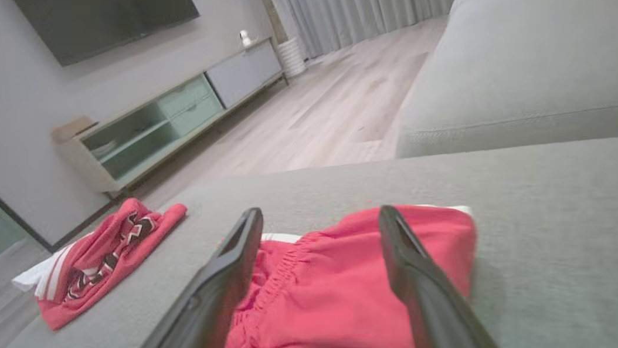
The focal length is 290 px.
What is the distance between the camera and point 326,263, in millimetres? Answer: 158mm
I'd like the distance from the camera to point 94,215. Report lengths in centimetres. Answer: 190.3cm
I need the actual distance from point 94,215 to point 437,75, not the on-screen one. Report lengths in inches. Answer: 85.9in
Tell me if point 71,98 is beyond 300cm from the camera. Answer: No
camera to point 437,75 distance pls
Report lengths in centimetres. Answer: 57.9cm
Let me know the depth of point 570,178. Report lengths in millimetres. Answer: 207mm
